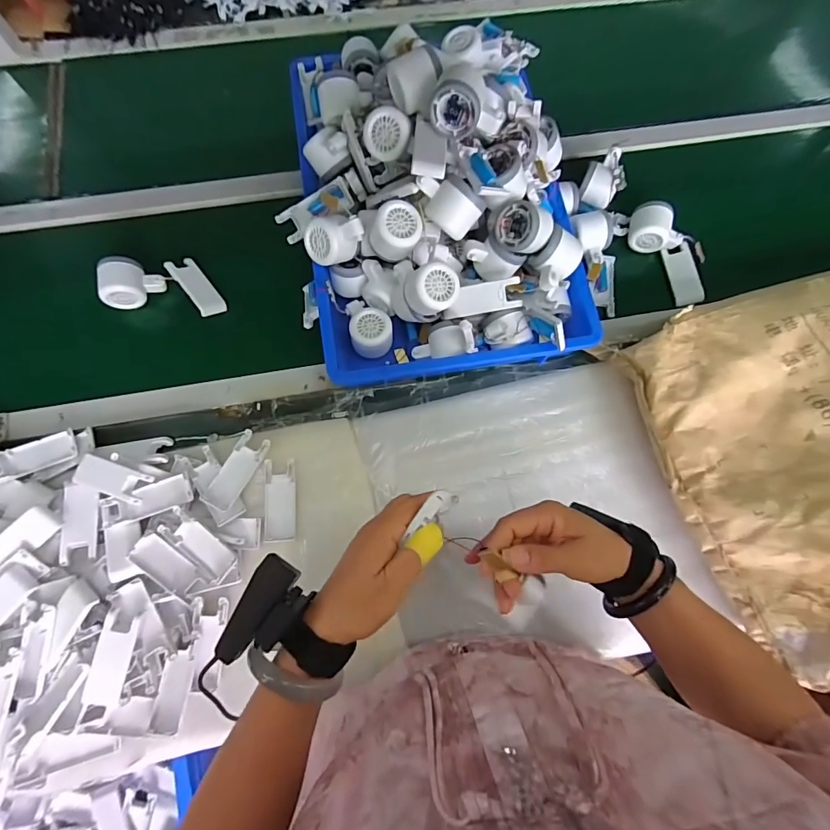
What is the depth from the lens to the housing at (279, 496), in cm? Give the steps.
Opposite edges: (270, 460), (270, 541)
Actual span parallel to the image plane ≈ 10.5 cm
Span in the image = 541 − 460 = 81 px
Focal length ≈ 440 px
Distance = focal length × actual span / span in the image = 440 × 10.5 / 81 = 57.0 cm
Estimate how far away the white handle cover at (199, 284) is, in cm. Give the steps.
Opposite edges: (170, 261), (213, 315)
Actual span parallel to the image plane ≈ 10.4 cm
Span in the image = √((213 − 170)² + (315 − 261)²) = 69 px
Distance = focal length × actual span / span in the image = 440 × 10.4 / 69 = 66.3 cm
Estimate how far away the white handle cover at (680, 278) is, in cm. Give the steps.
Opposite edges: (675, 247), (691, 305)
Actual span parallel to the image plane ≈ 9.3 cm
Span in the image = √((691 − 675)² + (305 − 247)²) = 60 px
Distance = focal length × actual span / span in the image = 440 × 9.3 / 60 = 68.2 cm
